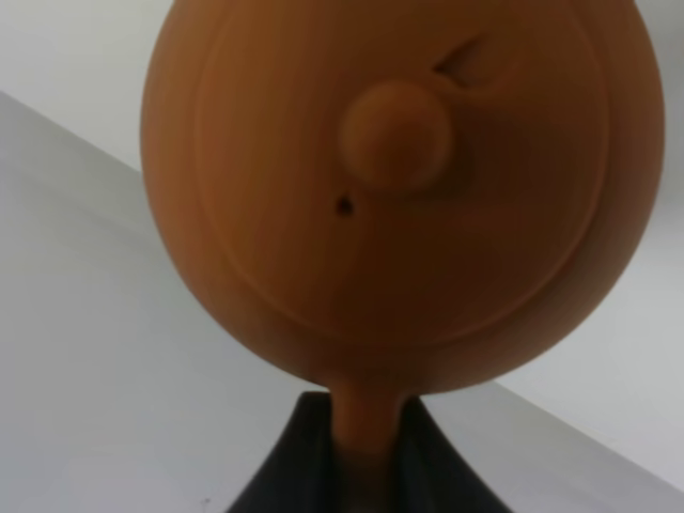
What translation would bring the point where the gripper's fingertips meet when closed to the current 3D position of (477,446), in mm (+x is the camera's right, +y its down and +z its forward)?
(67, 71, 231)

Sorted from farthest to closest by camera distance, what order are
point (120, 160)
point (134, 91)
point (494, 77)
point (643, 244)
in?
1. point (120, 160)
2. point (134, 91)
3. point (643, 244)
4. point (494, 77)

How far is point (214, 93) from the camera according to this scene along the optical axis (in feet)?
0.315

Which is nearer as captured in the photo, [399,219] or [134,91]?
[399,219]

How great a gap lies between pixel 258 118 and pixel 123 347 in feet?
0.873

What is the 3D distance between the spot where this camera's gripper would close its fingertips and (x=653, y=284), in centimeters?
14.5

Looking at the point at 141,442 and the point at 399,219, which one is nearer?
the point at 399,219

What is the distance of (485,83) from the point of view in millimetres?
95

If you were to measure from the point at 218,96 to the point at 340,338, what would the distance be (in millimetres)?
41

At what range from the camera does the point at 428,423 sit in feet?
0.347

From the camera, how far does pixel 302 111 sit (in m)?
0.093

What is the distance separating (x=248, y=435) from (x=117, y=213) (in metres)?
0.140

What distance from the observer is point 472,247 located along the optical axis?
98 millimetres

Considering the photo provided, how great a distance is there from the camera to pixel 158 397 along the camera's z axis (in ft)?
1.071

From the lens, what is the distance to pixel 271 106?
0.094 meters

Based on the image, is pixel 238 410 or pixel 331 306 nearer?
pixel 331 306

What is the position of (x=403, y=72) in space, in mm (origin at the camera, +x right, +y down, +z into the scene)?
(8, -27, 93)

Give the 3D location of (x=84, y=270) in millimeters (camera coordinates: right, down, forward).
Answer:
(-138, 5, 342)

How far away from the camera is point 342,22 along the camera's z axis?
3.60 inches

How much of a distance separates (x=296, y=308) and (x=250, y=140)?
2.6cm

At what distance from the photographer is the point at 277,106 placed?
0.307 ft

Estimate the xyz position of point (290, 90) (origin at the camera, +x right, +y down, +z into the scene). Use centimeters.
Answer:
(-0.8, -2.4, 9.3)

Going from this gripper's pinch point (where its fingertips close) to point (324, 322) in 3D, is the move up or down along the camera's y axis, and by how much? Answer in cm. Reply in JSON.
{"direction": "up", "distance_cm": 2.1}

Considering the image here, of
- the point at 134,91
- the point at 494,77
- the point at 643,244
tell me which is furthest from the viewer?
the point at 134,91

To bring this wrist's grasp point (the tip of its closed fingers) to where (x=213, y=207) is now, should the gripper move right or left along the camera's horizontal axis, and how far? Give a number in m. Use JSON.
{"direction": "left", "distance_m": 0.024}

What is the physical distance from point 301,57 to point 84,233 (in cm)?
29.1

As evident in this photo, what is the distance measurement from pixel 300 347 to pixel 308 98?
0.038 metres
